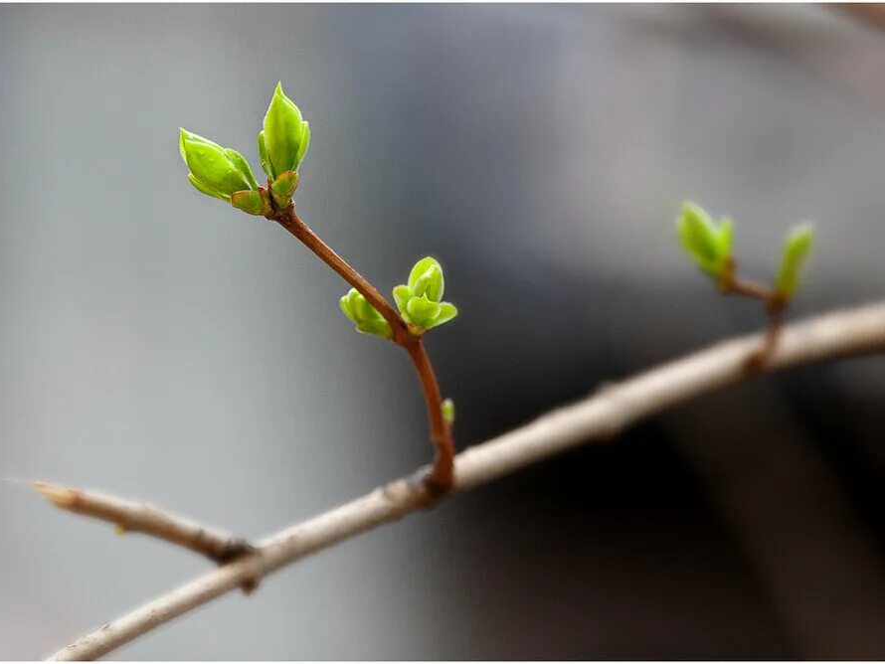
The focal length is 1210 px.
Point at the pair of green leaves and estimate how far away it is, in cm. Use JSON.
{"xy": [721, 243], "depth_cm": 17.5}
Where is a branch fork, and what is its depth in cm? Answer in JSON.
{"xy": [397, 336], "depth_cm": 13.1}
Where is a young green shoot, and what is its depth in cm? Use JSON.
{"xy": [362, 294], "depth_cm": 12.3}
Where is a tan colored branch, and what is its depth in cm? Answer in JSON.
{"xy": [146, 522], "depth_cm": 13.3}
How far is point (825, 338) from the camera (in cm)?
19.8
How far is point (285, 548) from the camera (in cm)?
13.8
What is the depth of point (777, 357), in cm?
19.0
